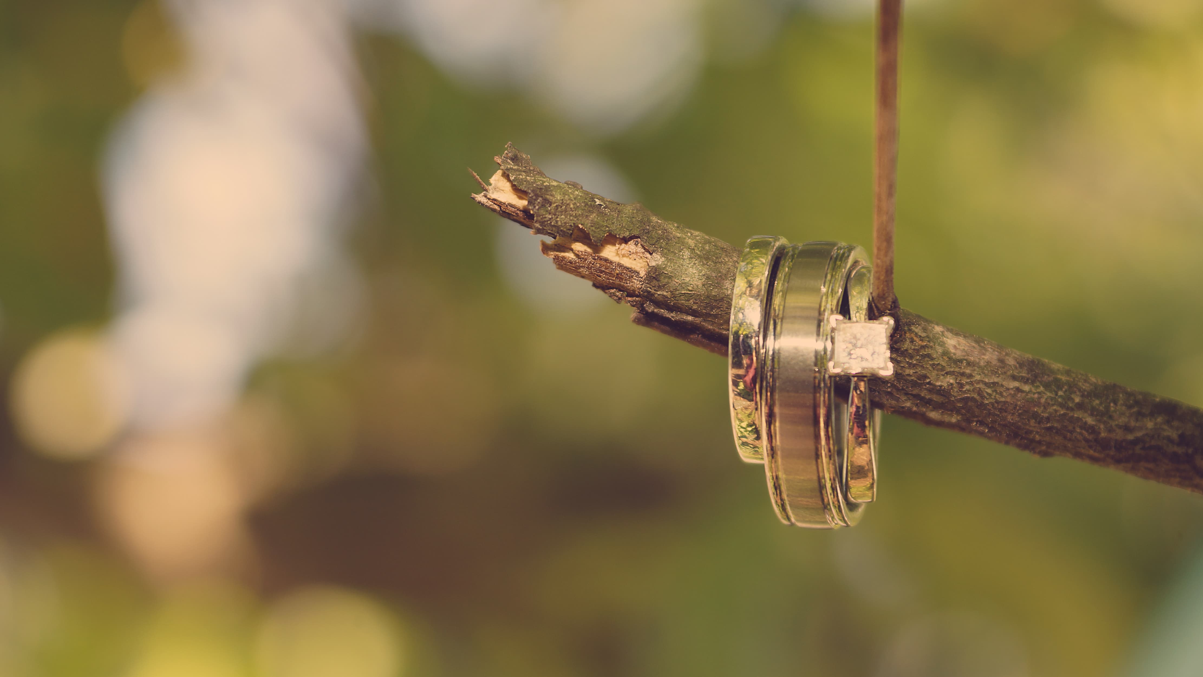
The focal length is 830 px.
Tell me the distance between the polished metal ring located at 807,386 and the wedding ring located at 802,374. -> 1 millimeter.
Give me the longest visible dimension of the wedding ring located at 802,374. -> 22 millimeters.
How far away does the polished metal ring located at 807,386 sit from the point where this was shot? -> 63 millimeters.
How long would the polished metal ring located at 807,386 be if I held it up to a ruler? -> 22 millimeters.
